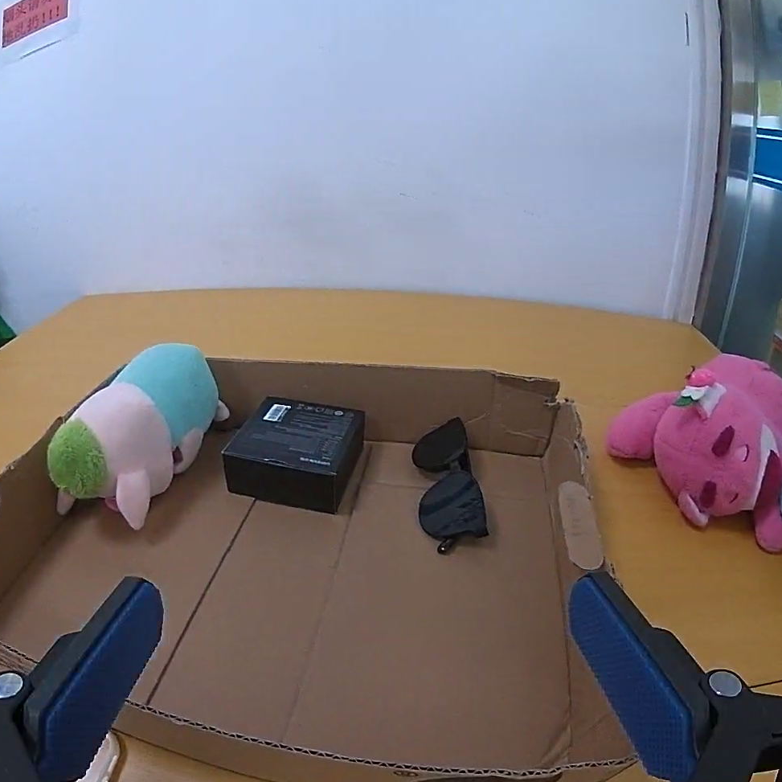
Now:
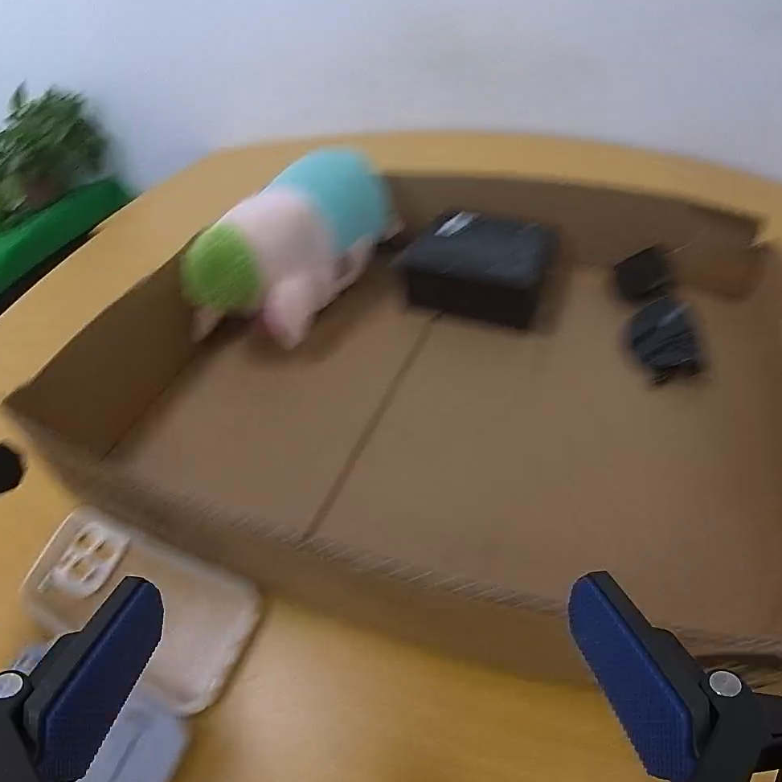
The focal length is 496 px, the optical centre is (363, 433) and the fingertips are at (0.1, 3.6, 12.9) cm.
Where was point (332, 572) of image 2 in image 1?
[171, 725]
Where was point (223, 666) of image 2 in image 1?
out of view
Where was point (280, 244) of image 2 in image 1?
[123, 442]
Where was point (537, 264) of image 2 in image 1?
[343, 449]
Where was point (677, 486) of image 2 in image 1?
[453, 641]
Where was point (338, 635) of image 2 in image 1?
[180, 769]
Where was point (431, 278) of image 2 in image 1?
[251, 467]
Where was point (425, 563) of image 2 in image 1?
[241, 722]
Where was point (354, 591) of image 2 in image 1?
[190, 738]
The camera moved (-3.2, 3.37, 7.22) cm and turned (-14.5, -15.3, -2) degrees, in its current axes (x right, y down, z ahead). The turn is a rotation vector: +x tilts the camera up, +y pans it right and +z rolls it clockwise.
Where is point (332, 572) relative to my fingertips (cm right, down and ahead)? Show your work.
Same point in image 1: (171, 725)
Lens distortion: too large to triangulate
Depth ≈ 16.2 cm
Right of the camera ≈ -1.0 cm
Down from the camera ≈ 4.7 cm
Offset = (right, down, depth) - fingertips = (-1.0, 4.7, 16.2) - (0.1, 3.6, 12.9) = (-1.1, 1.1, 3.3) cm
Would the fingertips close on that exact spot? no
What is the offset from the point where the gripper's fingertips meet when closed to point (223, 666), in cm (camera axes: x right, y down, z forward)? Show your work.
Same point in image 1: out of view, so can't triangulate
Depth ≈ 20.6 cm
Right of the camera ≈ -6.5 cm
Down from the camera ≈ 10.8 cm
Offset = (right, down, depth) - fingertips = (-6.5, 10.8, 20.6) - (0.1, 3.6, 12.9) = (-6.6, 7.2, 7.7) cm
Would the fingertips close on that exact spot? no
